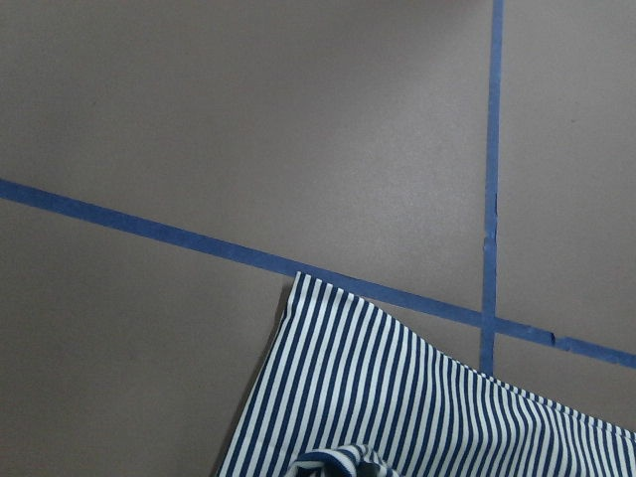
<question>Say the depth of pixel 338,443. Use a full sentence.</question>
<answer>Pixel 338,443 sits 236 millimetres from the camera.</answer>
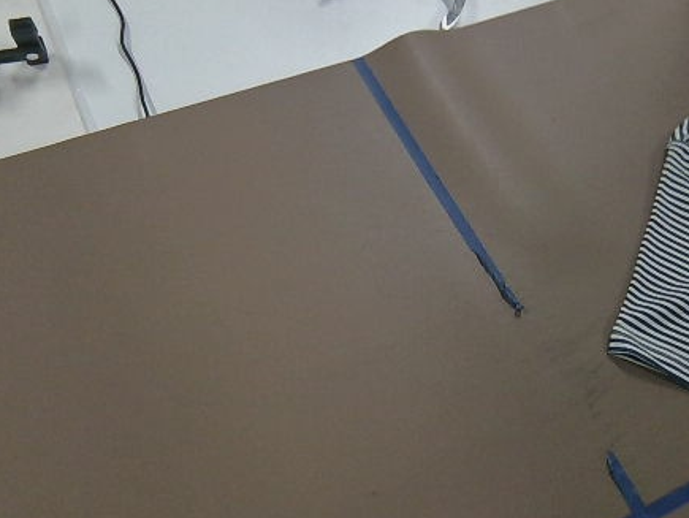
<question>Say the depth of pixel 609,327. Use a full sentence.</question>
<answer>Pixel 609,327 sits 506 millimetres from the camera.</answer>
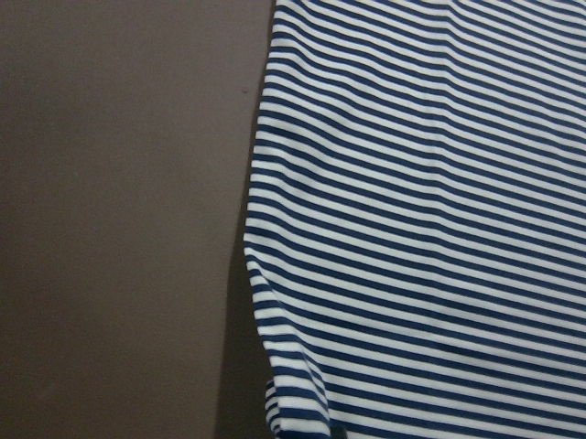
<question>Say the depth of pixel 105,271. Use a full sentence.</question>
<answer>Pixel 105,271 sits 164 millimetres from the camera.</answer>
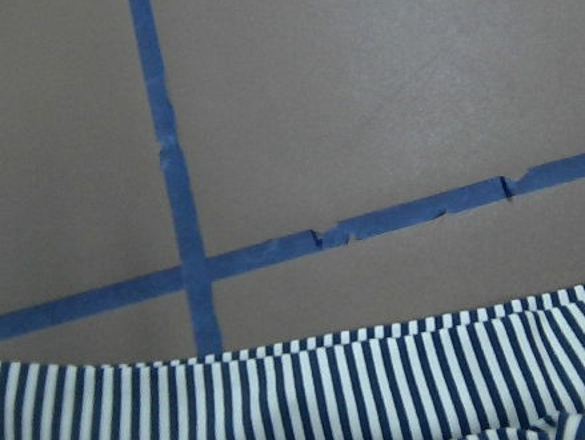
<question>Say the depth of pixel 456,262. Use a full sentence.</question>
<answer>Pixel 456,262 sits 232 millimetres from the camera.</answer>
